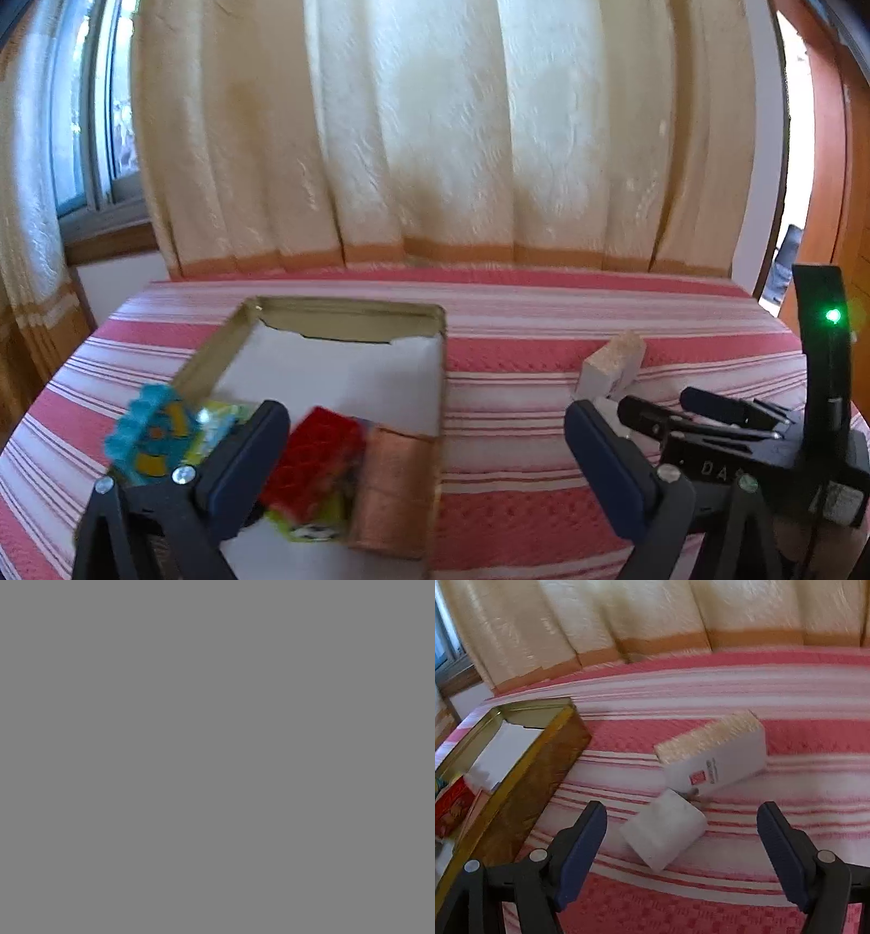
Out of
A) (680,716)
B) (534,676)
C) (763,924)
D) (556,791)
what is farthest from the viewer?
(534,676)

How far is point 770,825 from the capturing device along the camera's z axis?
3.49 inches

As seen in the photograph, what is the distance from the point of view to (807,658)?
0.267 metres

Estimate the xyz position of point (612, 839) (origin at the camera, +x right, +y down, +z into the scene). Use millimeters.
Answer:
(-30, 59, 171)

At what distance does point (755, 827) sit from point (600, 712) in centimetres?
23.6

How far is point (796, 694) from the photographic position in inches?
8.77

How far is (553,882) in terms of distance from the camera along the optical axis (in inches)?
2.67

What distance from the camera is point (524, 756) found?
195mm

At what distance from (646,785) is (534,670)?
1.434 ft

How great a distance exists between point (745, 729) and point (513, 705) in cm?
32.3

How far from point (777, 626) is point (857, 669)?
139 millimetres

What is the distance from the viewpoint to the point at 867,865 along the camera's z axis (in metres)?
0.093

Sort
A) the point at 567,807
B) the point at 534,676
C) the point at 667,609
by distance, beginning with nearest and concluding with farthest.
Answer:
the point at 567,807, the point at 667,609, the point at 534,676

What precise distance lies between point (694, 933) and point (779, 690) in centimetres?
23.8

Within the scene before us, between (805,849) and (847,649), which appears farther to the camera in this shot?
(847,649)

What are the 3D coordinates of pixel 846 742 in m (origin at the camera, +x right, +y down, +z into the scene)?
(0.156, -0.009, 0.159)

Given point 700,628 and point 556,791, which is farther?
point 700,628

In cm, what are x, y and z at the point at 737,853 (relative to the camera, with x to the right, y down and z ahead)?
(4.9, 5.8, 13.5)

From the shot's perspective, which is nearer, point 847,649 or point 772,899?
point 772,899

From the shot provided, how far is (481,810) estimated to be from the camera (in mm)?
158

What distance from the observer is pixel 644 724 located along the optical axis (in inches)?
10.36

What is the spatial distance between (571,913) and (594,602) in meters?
0.421

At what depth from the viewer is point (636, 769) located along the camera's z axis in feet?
0.710
